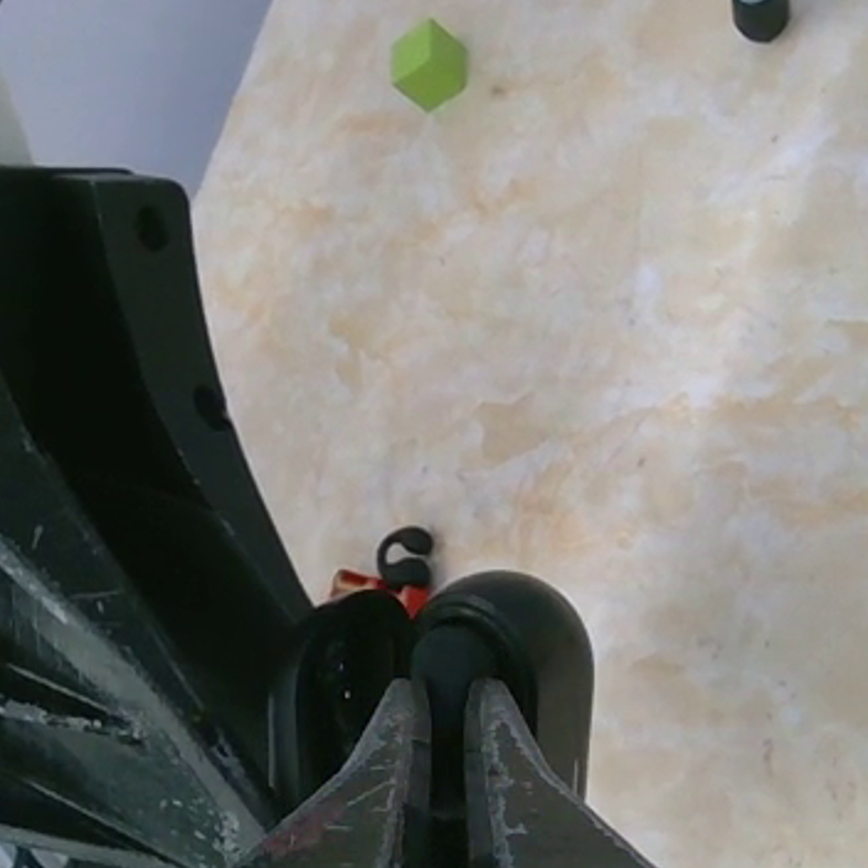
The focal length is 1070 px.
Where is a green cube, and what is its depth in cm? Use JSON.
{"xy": [430, 67], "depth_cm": 49.4}
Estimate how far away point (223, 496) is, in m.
0.183
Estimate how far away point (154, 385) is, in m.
0.182
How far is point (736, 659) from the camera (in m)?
0.340
